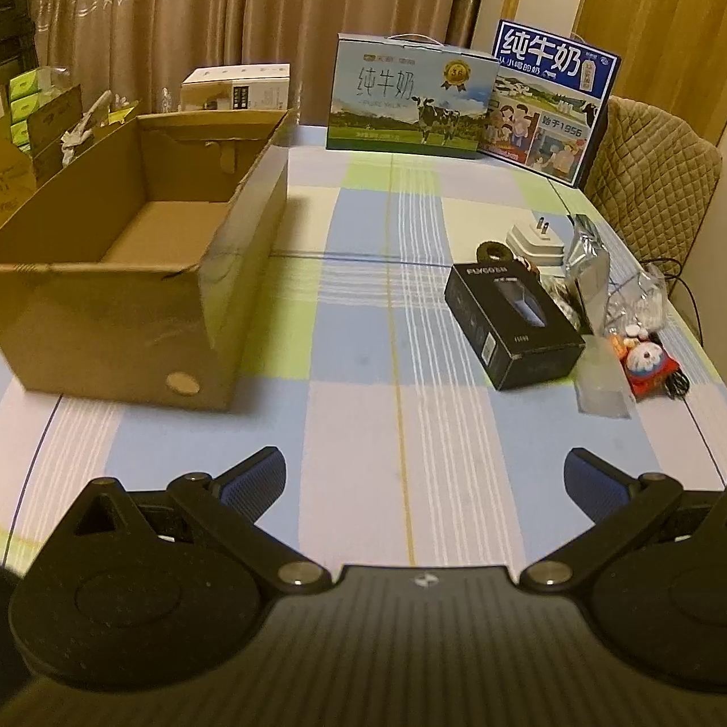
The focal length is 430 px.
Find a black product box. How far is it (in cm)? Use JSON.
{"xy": [514, 326], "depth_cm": 35.2}
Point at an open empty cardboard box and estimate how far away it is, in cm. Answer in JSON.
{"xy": [135, 283], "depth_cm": 19.7}
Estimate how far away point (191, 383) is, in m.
0.262
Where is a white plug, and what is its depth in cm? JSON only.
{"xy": [536, 243], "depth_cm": 50.2}
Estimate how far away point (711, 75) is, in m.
0.692
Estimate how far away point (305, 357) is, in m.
0.345
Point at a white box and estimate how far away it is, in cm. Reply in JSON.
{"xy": [237, 89], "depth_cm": 53.9}
